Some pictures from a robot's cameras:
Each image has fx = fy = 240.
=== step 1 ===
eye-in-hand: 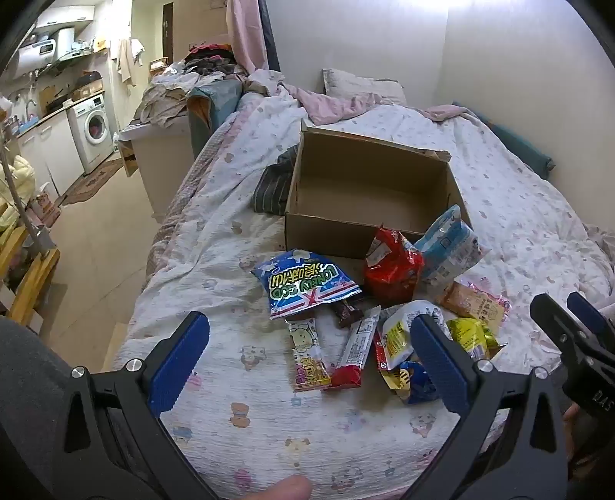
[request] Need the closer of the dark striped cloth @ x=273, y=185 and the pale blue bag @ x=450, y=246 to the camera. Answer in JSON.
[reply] {"result": "pale blue bag"}
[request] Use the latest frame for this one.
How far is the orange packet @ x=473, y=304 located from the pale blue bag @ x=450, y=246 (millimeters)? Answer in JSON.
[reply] {"result_mm": 120}
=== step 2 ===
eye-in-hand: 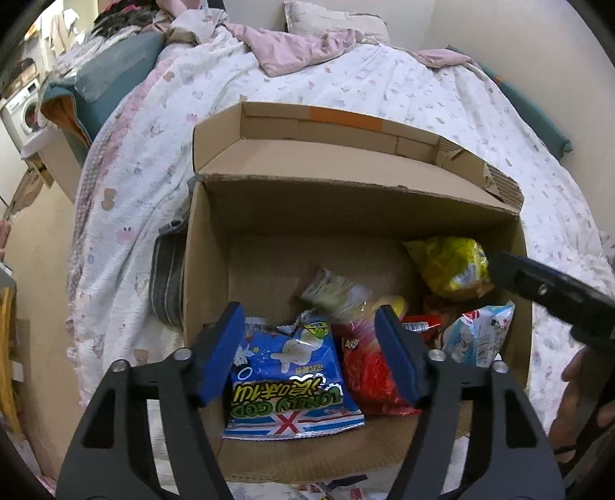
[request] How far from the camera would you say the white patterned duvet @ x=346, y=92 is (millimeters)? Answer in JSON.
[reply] {"result_mm": 436}
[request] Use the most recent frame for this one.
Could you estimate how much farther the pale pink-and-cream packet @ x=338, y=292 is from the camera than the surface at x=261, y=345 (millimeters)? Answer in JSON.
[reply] {"result_mm": 48}
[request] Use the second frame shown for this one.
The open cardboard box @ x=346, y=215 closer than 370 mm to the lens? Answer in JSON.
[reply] {"result": true}
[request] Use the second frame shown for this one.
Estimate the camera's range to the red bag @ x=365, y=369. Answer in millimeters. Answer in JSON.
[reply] {"result_mm": 158}
